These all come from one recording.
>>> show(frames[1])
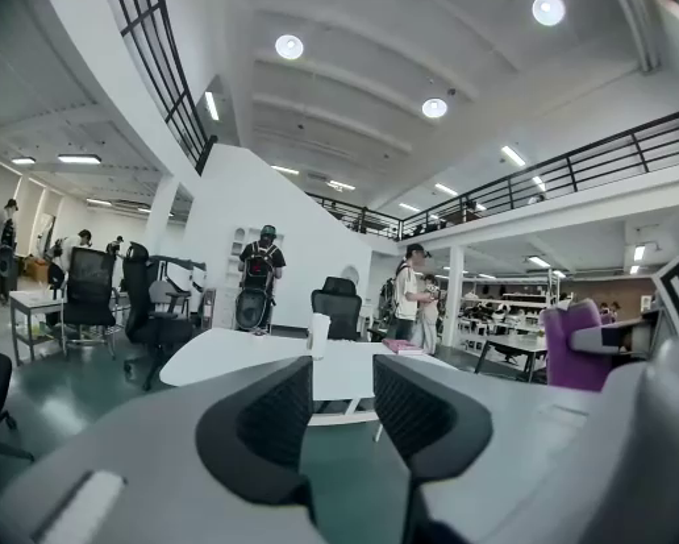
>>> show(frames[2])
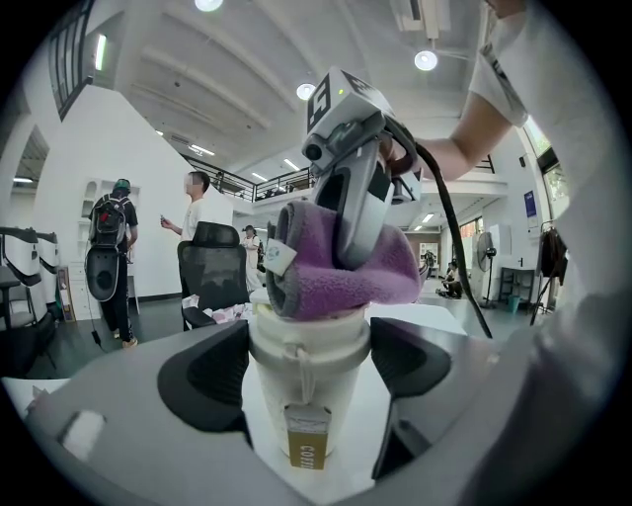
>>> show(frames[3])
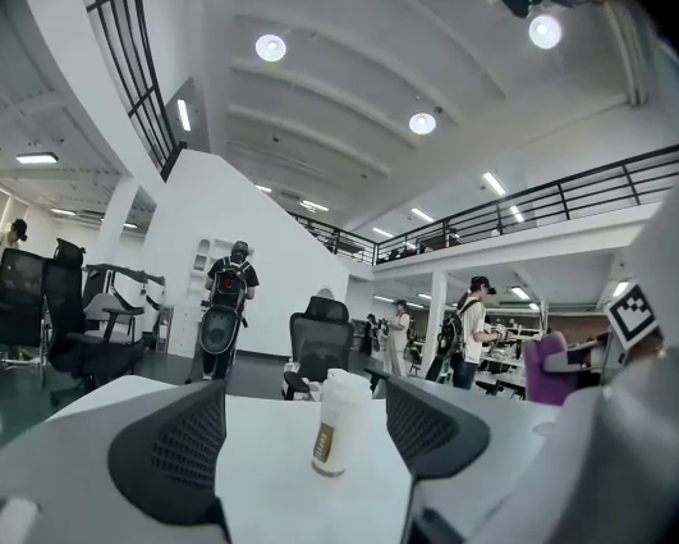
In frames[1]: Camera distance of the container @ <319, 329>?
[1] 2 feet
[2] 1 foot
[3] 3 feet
[3] 3 feet
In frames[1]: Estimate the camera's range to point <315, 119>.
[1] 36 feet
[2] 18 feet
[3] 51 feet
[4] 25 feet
[2] 18 feet
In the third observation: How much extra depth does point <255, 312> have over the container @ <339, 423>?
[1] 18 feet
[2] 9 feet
[2] 9 feet
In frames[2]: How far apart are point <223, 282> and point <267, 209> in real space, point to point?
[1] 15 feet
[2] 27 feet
[1] 15 feet
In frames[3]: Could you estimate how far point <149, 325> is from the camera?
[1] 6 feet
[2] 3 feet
[1] 6 feet
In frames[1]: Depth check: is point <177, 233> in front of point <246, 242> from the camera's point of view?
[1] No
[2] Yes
[1] No
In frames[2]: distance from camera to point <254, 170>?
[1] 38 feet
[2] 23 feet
[2] 23 feet
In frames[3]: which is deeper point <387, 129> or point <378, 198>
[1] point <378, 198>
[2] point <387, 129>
[1] point <378, 198>
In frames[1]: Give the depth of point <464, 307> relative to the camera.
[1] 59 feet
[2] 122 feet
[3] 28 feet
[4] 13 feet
[4] 13 feet
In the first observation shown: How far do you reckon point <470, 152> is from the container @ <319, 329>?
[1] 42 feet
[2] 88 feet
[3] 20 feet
[3] 20 feet
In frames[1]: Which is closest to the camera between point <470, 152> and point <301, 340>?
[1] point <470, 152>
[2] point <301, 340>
[2] point <301, 340>
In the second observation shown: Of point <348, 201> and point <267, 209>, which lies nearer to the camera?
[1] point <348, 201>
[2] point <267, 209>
[1] point <348, 201>
